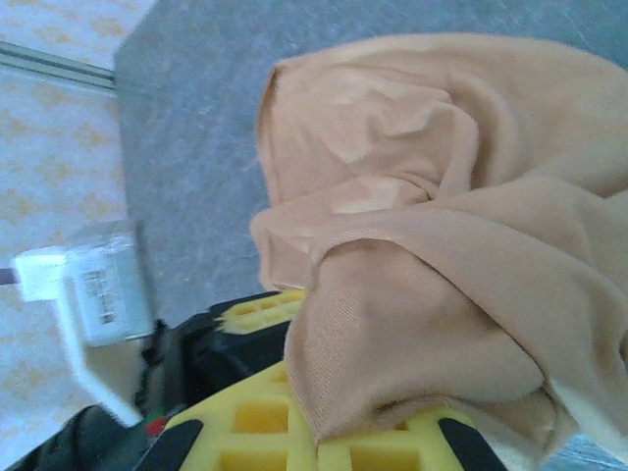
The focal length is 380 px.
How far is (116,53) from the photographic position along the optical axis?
2.308ft

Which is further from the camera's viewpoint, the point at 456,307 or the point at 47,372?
the point at 47,372

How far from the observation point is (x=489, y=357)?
0.076m

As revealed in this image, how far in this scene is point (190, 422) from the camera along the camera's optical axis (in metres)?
0.062

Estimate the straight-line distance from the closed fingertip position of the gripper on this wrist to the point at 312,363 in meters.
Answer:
0.027

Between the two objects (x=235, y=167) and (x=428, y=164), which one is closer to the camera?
(x=428, y=164)

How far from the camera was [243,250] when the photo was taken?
45.8cm

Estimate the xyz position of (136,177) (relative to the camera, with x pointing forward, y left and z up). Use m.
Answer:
(0.661, 0.314, 0.095)

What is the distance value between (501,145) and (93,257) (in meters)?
0.220

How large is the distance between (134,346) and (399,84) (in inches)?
10.16

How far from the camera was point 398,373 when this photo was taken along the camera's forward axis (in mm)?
68

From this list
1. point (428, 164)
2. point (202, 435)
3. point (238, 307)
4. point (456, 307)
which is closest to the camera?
point (202, 435)

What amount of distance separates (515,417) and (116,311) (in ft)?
0.424

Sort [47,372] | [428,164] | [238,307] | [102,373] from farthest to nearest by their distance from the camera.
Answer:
[47,372] → [428,164] → [238,307] → [102,373]

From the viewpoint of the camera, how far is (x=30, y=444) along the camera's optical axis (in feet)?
1.969

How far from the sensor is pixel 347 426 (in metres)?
0.061

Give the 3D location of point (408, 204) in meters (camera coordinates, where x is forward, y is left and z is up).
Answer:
(0.279, -0.066, 0.020)

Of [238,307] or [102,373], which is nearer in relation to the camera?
[102,373]

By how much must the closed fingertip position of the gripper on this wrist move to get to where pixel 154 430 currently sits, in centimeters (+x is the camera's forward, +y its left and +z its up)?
(4.8, 6.1, -3.8)

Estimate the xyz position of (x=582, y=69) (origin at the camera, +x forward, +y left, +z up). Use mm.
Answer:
(223, -155, 96)

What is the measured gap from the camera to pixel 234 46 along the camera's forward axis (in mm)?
458

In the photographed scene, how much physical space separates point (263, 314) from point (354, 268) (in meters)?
0.113

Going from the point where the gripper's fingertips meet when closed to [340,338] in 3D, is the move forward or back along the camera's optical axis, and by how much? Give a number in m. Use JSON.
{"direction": "back", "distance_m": 0.024}

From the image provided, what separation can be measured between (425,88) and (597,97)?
0.360ft

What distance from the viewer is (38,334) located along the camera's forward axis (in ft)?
2.065

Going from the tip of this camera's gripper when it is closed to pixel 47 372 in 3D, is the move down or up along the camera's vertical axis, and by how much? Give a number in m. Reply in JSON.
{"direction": "down", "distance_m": 0.197}

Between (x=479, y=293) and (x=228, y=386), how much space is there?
115 mm
